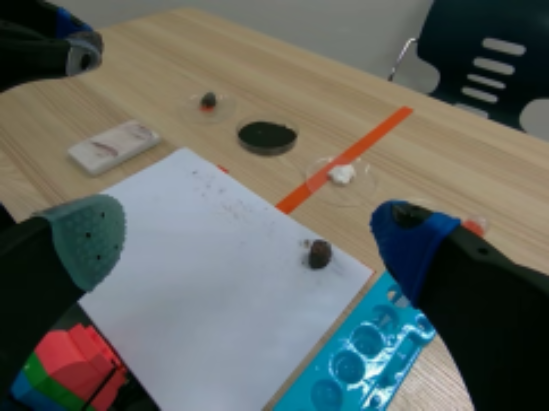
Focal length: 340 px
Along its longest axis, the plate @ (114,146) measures 10.0 cm.
